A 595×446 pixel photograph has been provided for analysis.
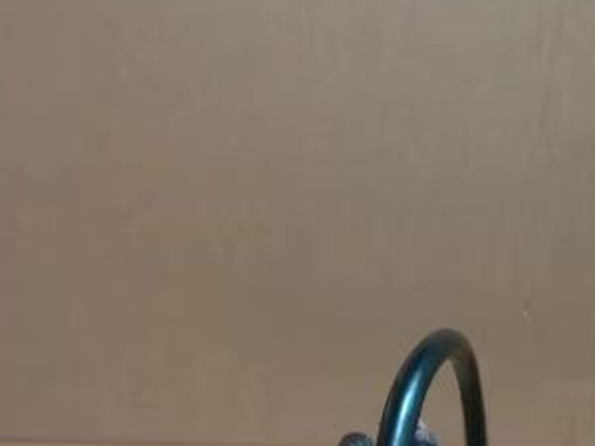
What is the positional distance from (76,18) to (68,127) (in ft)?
0.361

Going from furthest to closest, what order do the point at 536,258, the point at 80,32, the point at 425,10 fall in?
1. the point at 536,258
2. the point at 80,32
3. the point at 425,10

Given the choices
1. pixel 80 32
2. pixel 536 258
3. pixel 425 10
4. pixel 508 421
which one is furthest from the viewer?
pixel 508 421

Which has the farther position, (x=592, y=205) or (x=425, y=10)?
(x=592, y=205)

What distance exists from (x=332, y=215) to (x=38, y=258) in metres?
0.332

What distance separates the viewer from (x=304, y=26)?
0.632m

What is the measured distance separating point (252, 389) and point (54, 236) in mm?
292

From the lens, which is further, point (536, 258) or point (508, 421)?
point (508, 421)

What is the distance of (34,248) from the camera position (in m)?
0.764

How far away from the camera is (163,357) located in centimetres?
81.1

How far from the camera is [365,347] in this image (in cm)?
78.1

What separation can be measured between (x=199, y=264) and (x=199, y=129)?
15.8cm

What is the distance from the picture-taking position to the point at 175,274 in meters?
0.761

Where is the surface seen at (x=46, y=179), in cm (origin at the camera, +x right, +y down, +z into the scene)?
(-25.9, -4.5, 72.6)

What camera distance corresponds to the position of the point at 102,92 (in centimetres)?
68.0

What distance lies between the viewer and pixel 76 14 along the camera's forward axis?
651 mm

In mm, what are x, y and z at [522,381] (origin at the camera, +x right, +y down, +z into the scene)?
(286, 202, 782)

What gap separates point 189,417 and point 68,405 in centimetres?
15.0

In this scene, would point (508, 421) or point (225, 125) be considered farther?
point (508, 421)

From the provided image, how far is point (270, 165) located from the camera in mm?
694

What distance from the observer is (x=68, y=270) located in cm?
77.1

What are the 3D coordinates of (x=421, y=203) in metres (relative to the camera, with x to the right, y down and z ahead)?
(0.136, -0.022, 0.695)

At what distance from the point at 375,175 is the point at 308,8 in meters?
0.180
